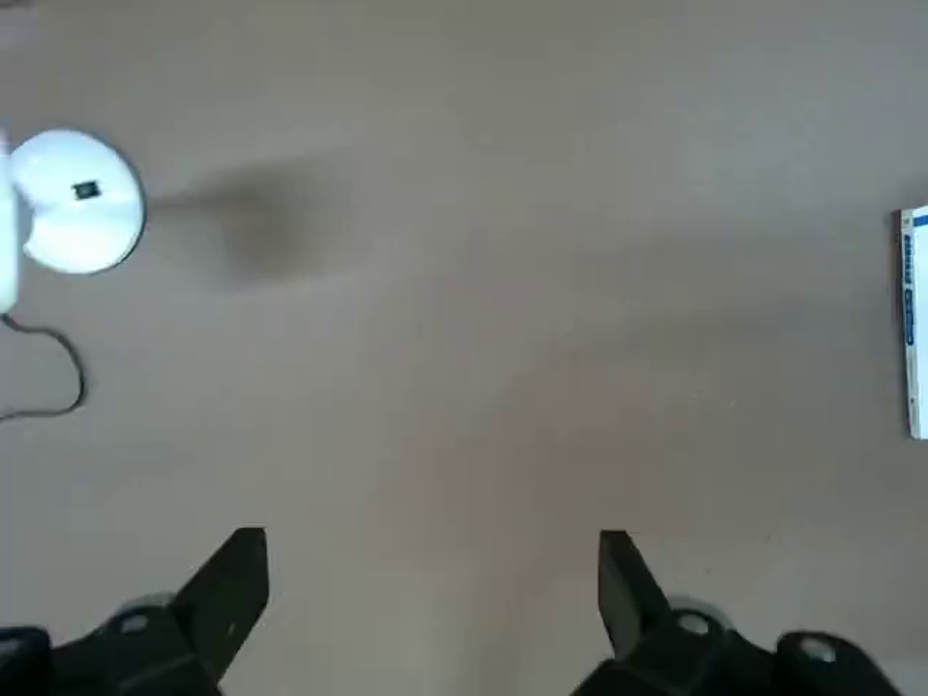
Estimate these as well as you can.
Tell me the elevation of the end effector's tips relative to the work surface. roughly 44.0cm
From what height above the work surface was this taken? roughly 58.3cm
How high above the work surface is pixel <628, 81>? roughly 0.0cm
